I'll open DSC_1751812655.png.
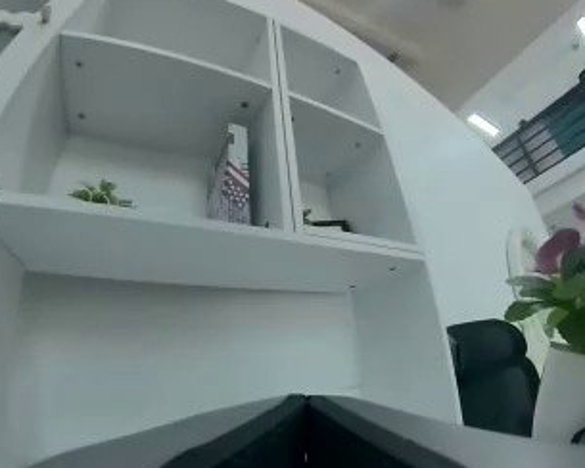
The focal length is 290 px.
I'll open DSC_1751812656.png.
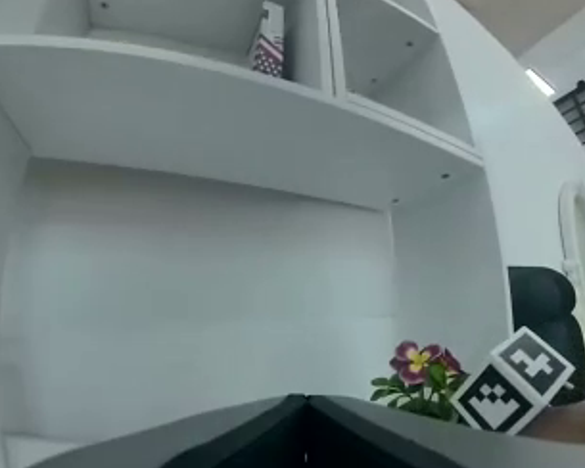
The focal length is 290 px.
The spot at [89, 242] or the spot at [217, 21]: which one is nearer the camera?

the spot at [89, 242]

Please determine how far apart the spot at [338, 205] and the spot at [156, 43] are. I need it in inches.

~19.8 inches

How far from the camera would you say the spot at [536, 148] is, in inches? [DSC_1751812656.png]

~43.7 inches

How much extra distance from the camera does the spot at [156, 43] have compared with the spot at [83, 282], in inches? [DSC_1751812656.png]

~4.3 inches

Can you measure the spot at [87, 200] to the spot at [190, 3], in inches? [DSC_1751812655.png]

~22.3 inches

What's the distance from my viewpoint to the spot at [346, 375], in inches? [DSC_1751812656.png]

~19.9 inches

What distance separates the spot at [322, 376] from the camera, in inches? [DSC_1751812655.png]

~23.4 inches

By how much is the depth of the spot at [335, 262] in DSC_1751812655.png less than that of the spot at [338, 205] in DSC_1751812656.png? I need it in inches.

4.2 inches

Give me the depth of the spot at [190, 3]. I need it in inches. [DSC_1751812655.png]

~23.2 inches

